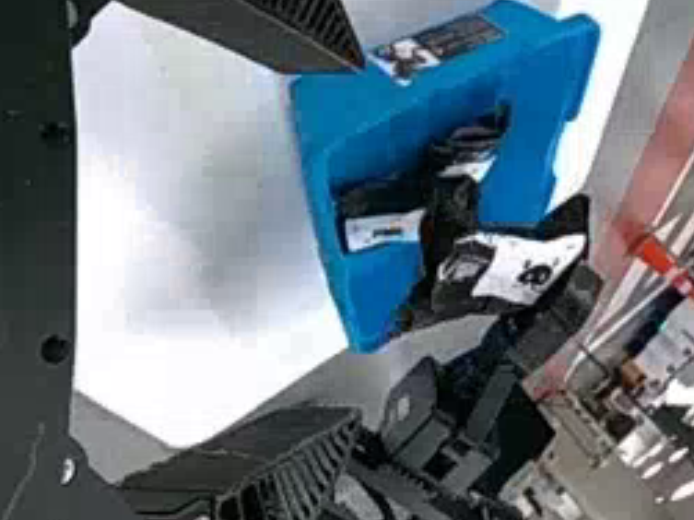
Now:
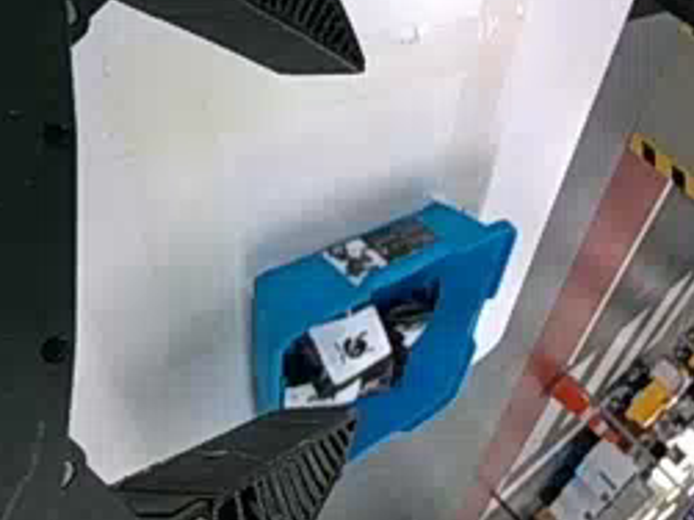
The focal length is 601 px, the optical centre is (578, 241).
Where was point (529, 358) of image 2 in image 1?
[614, 216]
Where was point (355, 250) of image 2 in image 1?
[404, 50]
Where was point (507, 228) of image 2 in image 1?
[587, 23]
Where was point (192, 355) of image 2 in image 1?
[236, 176]
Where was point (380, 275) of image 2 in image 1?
[434, 75]
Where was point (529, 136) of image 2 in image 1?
out of view
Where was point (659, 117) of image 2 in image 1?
out of view
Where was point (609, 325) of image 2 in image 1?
out of view
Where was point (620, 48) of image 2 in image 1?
out of view
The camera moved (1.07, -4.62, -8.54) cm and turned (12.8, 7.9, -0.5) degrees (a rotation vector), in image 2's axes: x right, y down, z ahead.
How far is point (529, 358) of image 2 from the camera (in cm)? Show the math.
Same point in image 1: (614, 216)
Lens distortion: small
Corrected for the turn = (614, 216) rotated by (-12.8, -7.9, 0.5) degrees = (530, 352)
Disparity in y = 352 − 358 = -6 px, too small to triangulate
Depth ≈ 417.9 cm
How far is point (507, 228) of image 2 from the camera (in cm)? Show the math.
Same point in image 1: (587, 23)
Lens distortion: small
Corrected for the turn = (587, 23) rotated by (-12.8, -7.9, 0.5) degrees = (506, 165)
Disparity in y = 165 − 228 = -63 px
Pixels from centre = 165 − 241 = -76 px
Depth = (focal length × move down − pixels from centre × move ahead) ÷ disparity = (601 × (-4.62) − (-76) × (-8.54)) ÷ (-63) = (-2776.62 − 649.04) ÷ (-63) = -3425.66 ÷ (-63) = 54.4 cm
